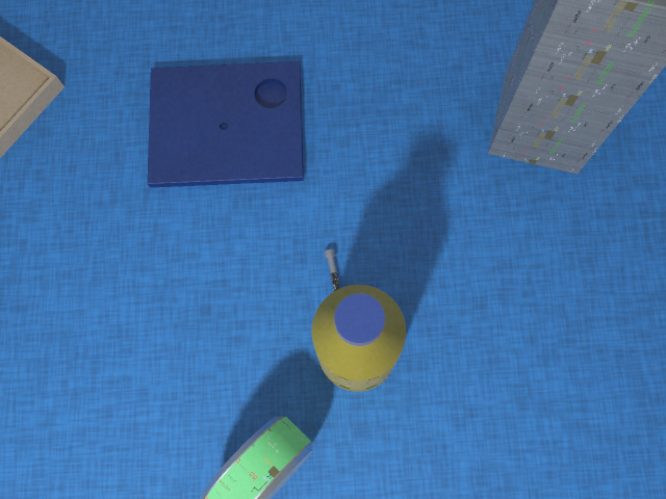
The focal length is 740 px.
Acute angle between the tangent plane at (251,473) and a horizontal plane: 3 deg
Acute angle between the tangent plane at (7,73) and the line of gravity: 90 deg
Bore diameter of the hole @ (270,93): 2.9 cm
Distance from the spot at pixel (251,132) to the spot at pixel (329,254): 12.7 cm
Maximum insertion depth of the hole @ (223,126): 0.3 cm
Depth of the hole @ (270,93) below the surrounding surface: 0.7 cm
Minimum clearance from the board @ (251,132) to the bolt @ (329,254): 6.6 cm
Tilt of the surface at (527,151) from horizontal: 90 deg
